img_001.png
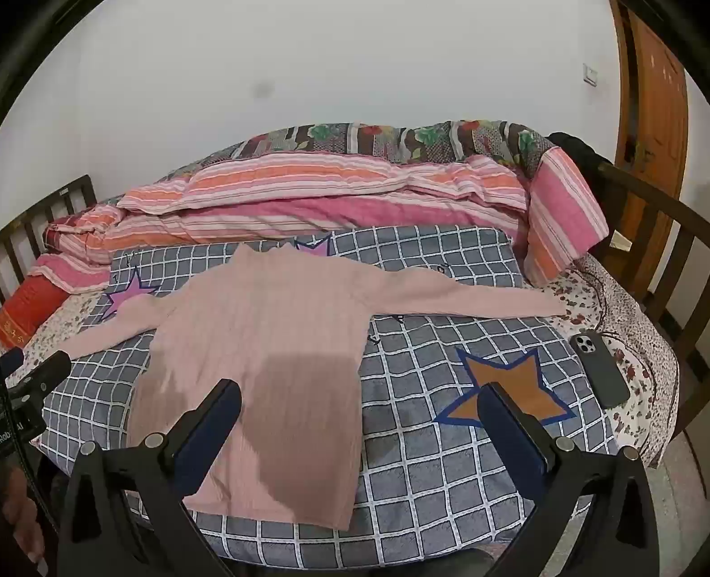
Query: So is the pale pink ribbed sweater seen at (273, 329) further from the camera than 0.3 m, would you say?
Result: yes
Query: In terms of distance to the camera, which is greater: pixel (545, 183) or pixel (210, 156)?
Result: pixel (210, 156)
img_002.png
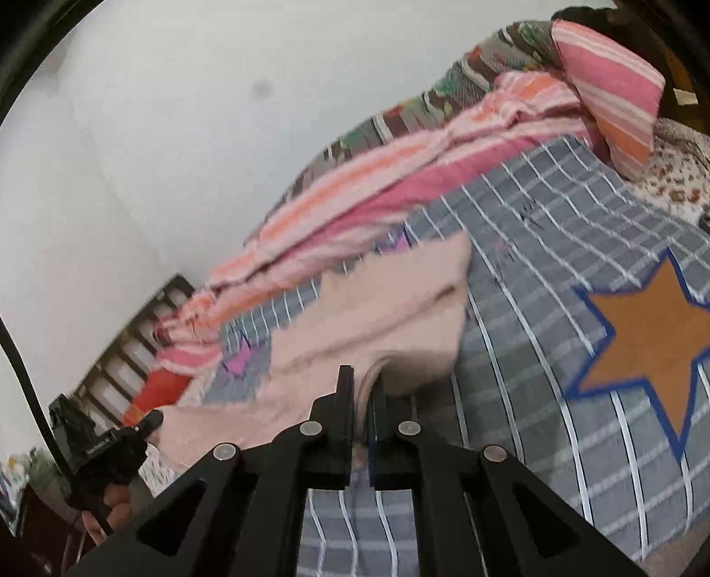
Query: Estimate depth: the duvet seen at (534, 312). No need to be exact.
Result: around 0.23 m
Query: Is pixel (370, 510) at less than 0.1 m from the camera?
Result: no
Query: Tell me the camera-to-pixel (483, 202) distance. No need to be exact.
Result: around 0.43 m
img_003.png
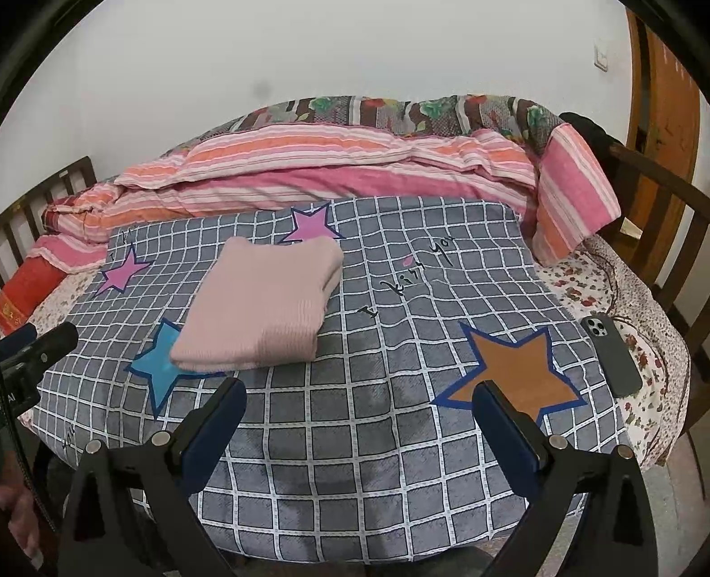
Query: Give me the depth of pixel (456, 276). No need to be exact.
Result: around 0.44 m
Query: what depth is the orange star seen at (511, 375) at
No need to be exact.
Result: around 0.27 m
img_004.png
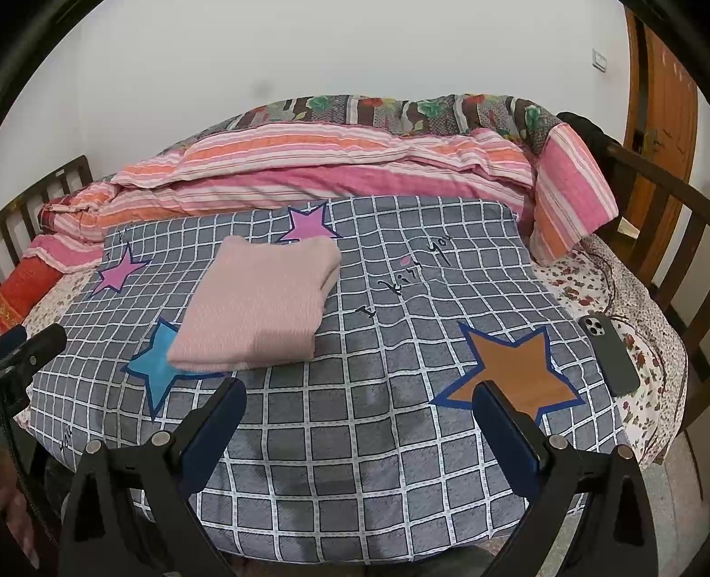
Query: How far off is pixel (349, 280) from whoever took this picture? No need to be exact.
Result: around 0.43 m
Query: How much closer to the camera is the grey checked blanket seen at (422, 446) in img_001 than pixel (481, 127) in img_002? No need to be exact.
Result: 0.16 m
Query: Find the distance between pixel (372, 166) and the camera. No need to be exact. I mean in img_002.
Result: around 0.55 m
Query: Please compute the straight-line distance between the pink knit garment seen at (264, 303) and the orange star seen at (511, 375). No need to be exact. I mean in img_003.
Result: around 0.30 m
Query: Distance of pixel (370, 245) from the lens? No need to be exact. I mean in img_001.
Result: around 0.56 m
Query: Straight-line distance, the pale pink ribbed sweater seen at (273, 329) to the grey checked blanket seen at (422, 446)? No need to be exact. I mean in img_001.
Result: around 0.27 m
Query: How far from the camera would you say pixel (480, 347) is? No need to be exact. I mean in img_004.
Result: around 0.30 m
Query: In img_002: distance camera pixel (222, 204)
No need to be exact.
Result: around 0.95 m
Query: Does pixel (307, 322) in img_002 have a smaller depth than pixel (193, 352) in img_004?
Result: no
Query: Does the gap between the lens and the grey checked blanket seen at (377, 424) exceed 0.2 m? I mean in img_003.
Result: yes
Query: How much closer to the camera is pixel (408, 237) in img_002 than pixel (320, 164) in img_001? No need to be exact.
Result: 0.08 m
